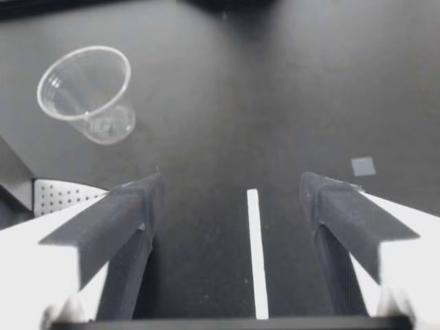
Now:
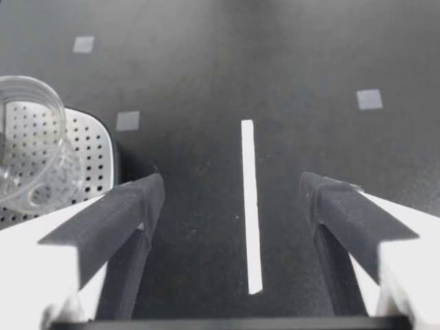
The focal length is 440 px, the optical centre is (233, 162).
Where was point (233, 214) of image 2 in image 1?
[242, 279]
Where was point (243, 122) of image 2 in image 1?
[248, 191]
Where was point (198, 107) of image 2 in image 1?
[207, 179]
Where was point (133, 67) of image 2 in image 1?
[147, 144]
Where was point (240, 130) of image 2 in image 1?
[246, 199]
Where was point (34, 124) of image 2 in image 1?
[60, 202]
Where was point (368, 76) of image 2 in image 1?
[360, 144]
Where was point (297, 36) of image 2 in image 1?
[294, 110]
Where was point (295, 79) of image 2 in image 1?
[294, 149]
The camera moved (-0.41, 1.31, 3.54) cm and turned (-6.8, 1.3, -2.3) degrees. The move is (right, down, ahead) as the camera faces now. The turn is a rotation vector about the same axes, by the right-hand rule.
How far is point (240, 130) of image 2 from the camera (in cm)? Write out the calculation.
Same point in image 1: (246, 199)
Lens distortion: small
Without the rotation = (246, 199) rotated by (6.8, -1.3, 2.3) degrees = (236, 147)
Disparity in y = 147 - 130 = 17 px
Pixels from centre = 147 - 162 = -15 px
Depth = (focal length * move down - pixels from centre * move ahead) / disparity = (440 * 1.31 - (-15) * 3.54) / 17 = (576.4 - (-53.1)) / 17 = 629.5 / 17 = 37.0 cm
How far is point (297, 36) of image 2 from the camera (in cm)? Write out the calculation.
Same point in image 1: (294, 110)
Lens distortion: small
Without the rotation = (294, 110) rotated by (6.8, -1.3, 2.3) degrees = (288, 59)
Disparity in y = 59 - 36 = 23 px
Pixels from centre = 59 - 162 = -103 px
Depth = (focal length * move down - pixels from centre * move ahead) / disparity = (440 * 1.31 - (-103) * 3.54) / 23 = (576.4 - (-364.62)) / 23 = 941.02 / 23 = 40.9 cm
